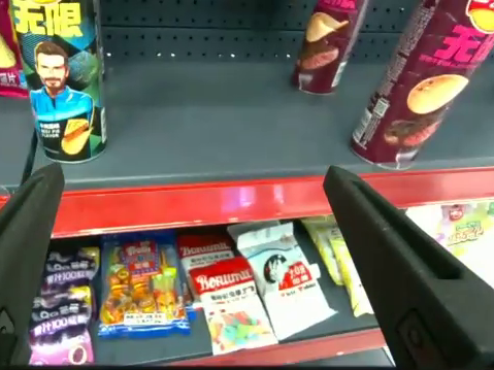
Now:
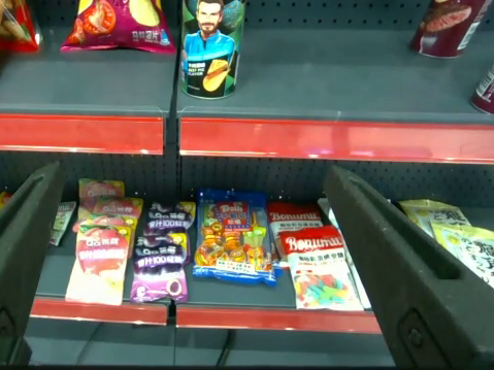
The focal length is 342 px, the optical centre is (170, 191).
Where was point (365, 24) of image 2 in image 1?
[249, 56]
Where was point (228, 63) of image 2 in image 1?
[89, 121]
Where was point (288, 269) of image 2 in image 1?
[202, 310]
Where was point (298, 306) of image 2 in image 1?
[215, 351]
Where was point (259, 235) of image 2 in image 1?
[169, 277]
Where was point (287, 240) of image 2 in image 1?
[198, 279]
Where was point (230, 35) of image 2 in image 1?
[85, 91]
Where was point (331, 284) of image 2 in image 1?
[245, 321]
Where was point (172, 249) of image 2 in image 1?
[75, 307]
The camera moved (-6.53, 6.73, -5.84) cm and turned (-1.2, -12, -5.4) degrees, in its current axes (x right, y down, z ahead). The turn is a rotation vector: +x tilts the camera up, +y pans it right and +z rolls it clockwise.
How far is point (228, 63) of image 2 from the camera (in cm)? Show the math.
Same point in image 1: (89, 121)
Lens distortion: small
Without the rotation = (89, 121) rotated by (1.2, 12, 5.4) degrees = (169, 111)
Shift in x = 169 − 228 = -59 px
Pixels from centre = 169 − 170 = -1 px
Depth = (focal length × move right − pixels from centre × move ahead) / shift = (342 × (-6.53) − (-1) × (-5.84)) / (-59) = (-2233.26 − 5.84) / (-59) = -2239.1 / (-59) = 38.0 cm
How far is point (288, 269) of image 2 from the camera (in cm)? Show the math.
Same point in image 1: (202, 310)
Lens distortion: small
Without the rotation = (202, 310) rotated by (1.2, 12, 5.4) degrees = (265, 313)
Shift in y = 313 − 269 = 44 px
Pixels from centre = 313 − 191 = 122 px
Depth = (focal length × move down − pixels from centre × move ahead) / shift = (342 × 6.73 − 122 × (-5.84)) / 44 = (2301.66 − (-712.48)) / 44 = 3014.14 / 44 = 68.5 cm
